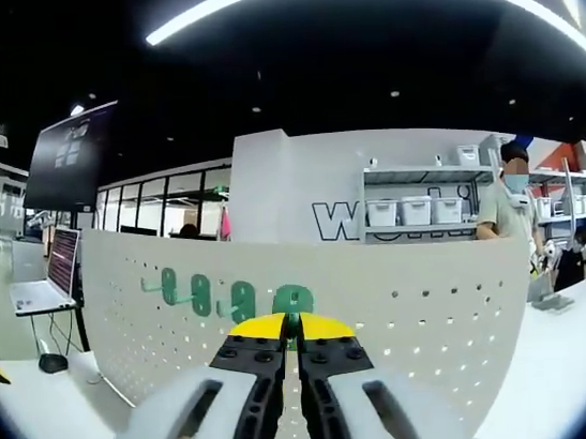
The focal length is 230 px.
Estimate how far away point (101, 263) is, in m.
0.291
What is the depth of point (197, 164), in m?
4.207
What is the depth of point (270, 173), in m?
2.853
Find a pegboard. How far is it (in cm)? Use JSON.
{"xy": [405, 319], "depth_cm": 14.6}
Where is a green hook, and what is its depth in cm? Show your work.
Position in the image: (293, 301)
Edges: (273, 299), (313, 299)
Span in pixels = 313 - 273 = 40 px
True span ≈ 2.5 cm
Distance from the camera = focal length * true span / span in pixels = 230 * 2.5 / 40 = 14.4 cm
